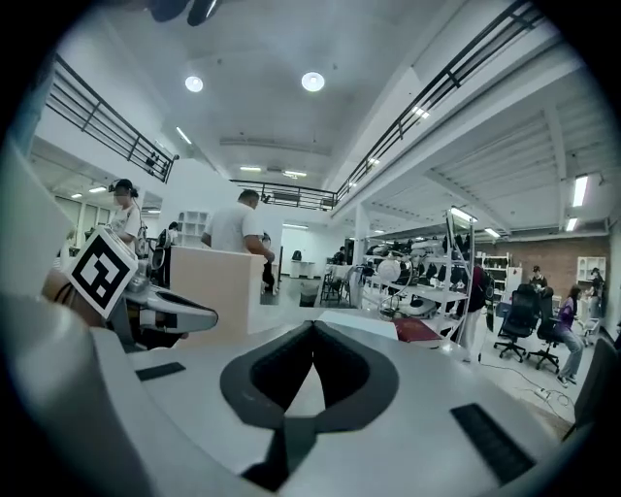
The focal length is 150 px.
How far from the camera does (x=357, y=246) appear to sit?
3120 millimetres

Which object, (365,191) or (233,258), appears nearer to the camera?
(233,258)

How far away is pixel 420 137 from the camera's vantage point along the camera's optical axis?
131.3 centimetres

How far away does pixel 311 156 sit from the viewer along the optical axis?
6.547 meters

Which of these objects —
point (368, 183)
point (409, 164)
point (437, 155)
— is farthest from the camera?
point (368, 183)

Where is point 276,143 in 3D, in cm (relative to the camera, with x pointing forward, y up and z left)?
(569.0, 485.4, 173.7)

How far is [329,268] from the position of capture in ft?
8.699

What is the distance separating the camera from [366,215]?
3214mm

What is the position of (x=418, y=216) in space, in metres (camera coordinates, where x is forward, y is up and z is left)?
(3.965, 1.024, -3.283)

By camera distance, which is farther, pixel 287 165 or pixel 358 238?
pixel 287 165

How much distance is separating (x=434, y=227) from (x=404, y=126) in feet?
6.663

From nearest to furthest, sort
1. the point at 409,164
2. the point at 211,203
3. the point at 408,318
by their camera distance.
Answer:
the point at 408,318 < the point at 409,164 < the point at 211,203

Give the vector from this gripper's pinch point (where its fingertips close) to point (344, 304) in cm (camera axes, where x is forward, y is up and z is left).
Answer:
(308.7, -120.5, -71.2)

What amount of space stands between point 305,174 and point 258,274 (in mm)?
8717

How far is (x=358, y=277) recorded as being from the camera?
300.3 cm

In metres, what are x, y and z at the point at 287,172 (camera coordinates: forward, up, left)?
(7.621, 4.367, 1.495)

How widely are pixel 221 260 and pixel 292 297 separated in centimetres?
332.8

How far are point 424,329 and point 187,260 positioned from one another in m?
0.894

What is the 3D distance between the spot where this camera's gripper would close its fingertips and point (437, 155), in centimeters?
217.8

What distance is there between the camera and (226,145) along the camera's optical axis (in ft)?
18.213

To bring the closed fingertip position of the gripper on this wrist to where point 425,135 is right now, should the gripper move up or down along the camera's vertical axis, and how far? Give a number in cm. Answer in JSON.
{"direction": "up", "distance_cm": 145.7}

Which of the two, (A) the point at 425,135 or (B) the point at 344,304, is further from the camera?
(B) the point at 344,304

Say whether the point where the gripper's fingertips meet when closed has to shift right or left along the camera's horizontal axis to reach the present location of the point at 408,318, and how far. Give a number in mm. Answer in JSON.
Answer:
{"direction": "right", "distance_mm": 497}

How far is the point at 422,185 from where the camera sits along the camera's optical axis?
2316 millimetres

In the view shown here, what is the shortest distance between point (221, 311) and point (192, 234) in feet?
13.843

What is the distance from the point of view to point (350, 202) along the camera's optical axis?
12.287 feet

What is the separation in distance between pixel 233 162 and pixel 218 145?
1.496 meters
